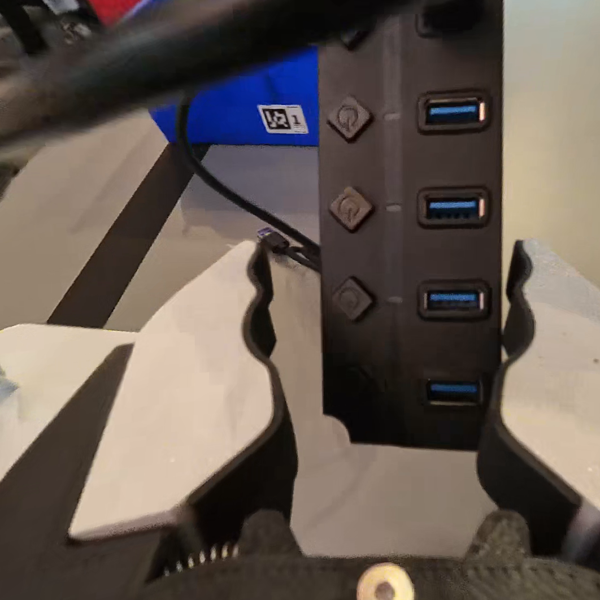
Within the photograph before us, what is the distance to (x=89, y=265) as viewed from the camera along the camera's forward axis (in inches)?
16.03

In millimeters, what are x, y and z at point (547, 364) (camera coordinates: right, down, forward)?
(45, 12, 76)

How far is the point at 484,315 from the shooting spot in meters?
0.09

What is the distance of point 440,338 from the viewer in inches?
3.89

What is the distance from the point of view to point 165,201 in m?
0.44

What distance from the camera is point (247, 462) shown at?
0.07m

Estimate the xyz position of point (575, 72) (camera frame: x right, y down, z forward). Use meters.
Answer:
(0.284, -0.234, 0.411)

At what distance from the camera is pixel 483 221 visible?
9.3 centimetres

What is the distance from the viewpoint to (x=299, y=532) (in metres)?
0.25

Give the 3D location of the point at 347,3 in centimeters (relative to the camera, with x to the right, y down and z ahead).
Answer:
(0.5, -2.8, 4.1)

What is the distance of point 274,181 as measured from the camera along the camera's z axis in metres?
0.42

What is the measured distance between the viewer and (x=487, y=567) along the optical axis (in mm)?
49
